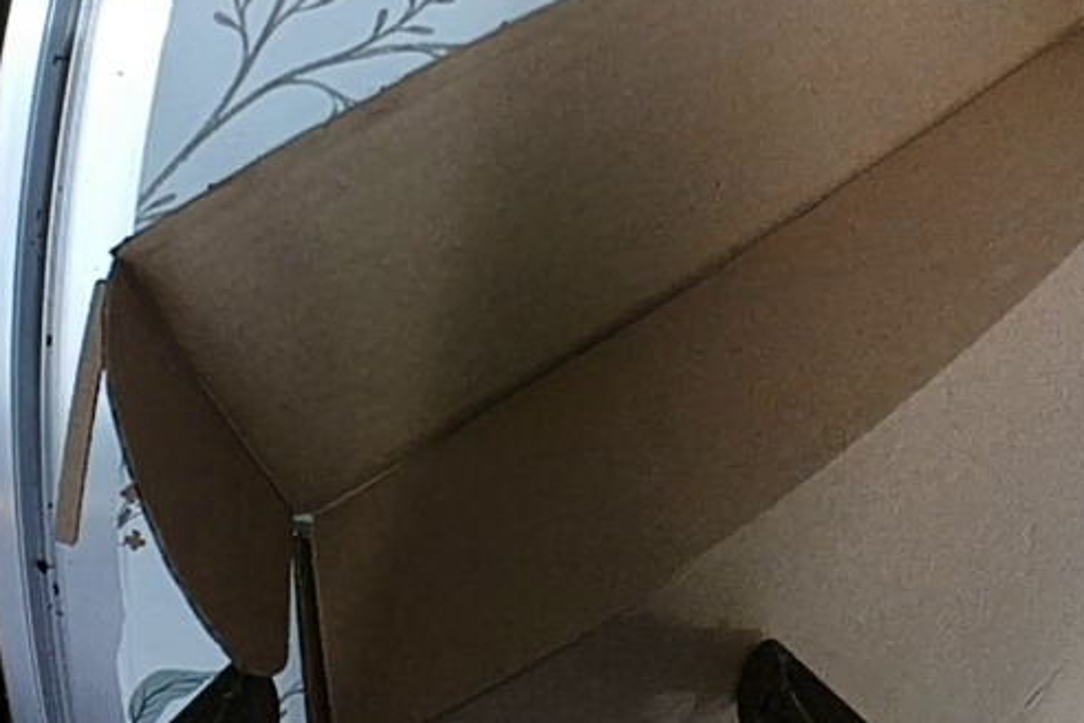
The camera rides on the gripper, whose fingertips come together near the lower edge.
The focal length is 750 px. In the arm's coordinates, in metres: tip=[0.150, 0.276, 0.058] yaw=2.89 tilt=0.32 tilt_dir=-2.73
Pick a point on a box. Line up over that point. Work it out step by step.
Box: at (752, 296)
Going straight down, the gripper lands at: (508, 690)
Offset right in the picture: about 0.053 m
Offset up in the picture: about 0.044 m
Picture right, in the arm's axes = (cos(yaw), sin(yaw)) = (cos(2.89), sin(2.89)) = (-0.969, 0.249)
Picture up, in the arm's axes = (-sin(yaw), cos(yaw)) = (-0.249, -0.969)
Move = offset right * picture right + offset up * picture up = 0.053 * (-0.969, 0.249) + 0.044 * (-0.249, -0.969) = (-0.062, -0.029) m
Goal = tip + move = (0.150, 0.276) + (-0.062, -0.029) = (0.088, 0.247) m
Distance to move = sqrt((-0.062)^2 + (-0.029)^2) = 0.068 m
Lined up to begin with (within 0.02 m)? 0.068 >= 0.02, so no
